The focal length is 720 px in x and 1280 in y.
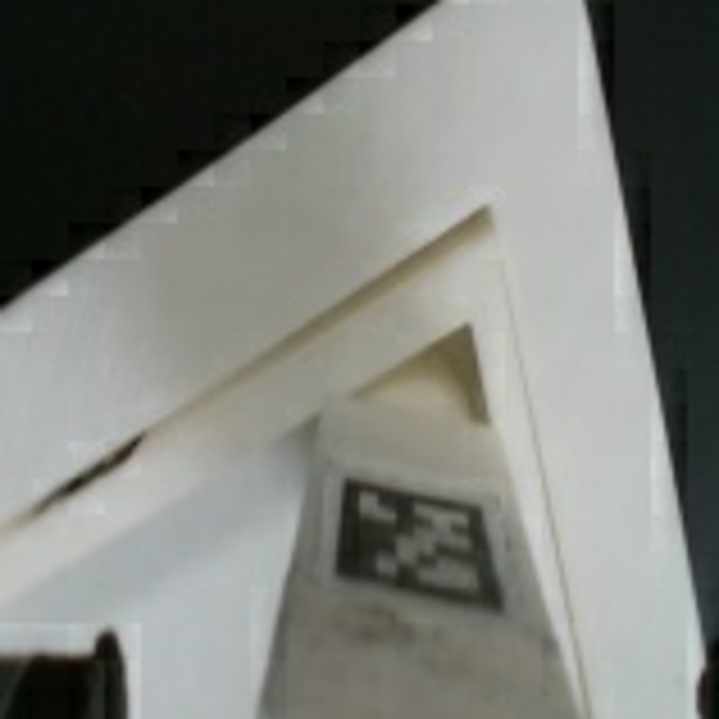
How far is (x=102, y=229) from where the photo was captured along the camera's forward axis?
0.490ft

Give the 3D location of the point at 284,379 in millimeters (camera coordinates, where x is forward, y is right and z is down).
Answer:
(123, -13, 2)

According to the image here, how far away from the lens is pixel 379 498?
100 millimetres

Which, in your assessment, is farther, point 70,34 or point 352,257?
point 70,34

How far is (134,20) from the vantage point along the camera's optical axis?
5.65 inches

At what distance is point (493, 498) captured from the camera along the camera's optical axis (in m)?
0.10

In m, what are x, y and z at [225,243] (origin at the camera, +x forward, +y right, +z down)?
(0.120, -0.022, -0.011)

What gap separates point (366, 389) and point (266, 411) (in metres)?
0.02

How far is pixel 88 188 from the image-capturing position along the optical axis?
14.8cm

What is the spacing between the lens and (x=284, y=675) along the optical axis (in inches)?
2.72

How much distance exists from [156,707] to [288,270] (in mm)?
73

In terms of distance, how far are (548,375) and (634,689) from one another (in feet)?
0.11

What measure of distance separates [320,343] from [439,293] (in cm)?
2.1

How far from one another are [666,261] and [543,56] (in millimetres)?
46

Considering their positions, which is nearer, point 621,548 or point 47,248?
point 621,548

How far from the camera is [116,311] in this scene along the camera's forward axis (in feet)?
0.40

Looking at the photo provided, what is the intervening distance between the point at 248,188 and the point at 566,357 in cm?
5.5

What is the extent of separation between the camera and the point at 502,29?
0.372ft

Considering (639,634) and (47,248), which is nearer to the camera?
(639,634)

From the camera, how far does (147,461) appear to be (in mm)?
127

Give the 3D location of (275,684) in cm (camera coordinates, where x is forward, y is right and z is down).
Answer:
(6.8, -0.8, 1.7)
